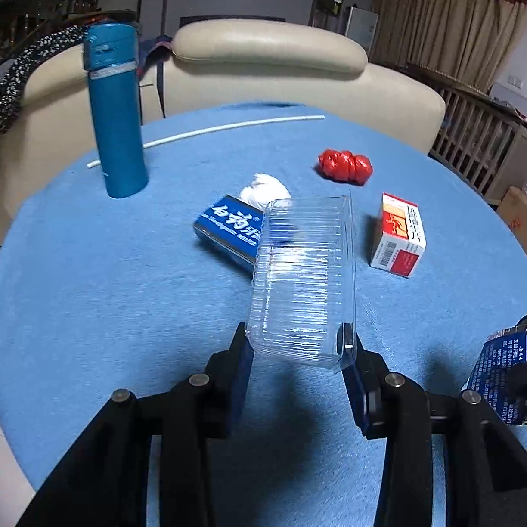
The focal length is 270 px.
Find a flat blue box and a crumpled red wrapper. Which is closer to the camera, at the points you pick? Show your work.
Flat blue box: pixel (229, 226), depth ≈ 21.9 cm
Crumpled red wrapper: pixel (345, 165), depth ≈ 35.1 cm
Depths: 21.9 < 35.1
Closer: flat blue box
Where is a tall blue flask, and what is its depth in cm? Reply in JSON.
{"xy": [115, 114], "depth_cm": 21.1}
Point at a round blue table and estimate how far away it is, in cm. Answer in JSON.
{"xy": [79, 312], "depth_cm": 17.3}
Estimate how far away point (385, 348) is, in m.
0.203
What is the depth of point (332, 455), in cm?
14.0
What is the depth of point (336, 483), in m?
0.126
